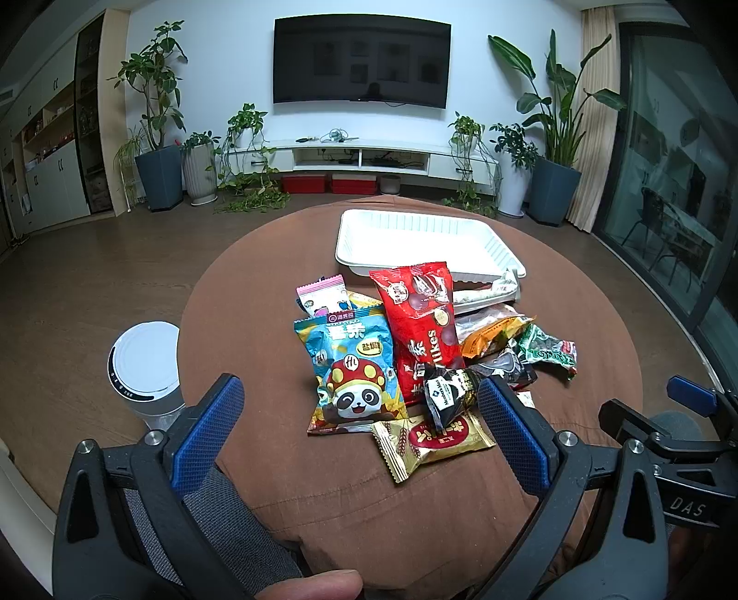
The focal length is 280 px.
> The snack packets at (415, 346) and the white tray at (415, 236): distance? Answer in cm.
Approximately 33.7 cm.
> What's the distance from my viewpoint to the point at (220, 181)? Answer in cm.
Approximately 207.3 cm.
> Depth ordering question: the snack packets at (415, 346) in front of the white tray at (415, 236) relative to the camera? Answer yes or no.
Yes.
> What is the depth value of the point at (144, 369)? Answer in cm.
Approximately 41.4 cm.
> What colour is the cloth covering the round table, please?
The cloth covering the round table is brown.
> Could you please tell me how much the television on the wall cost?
I'm afraid the photo doesn't show what the television cost, so I can't tell.
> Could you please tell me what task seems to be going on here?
Sorting or packing snacks
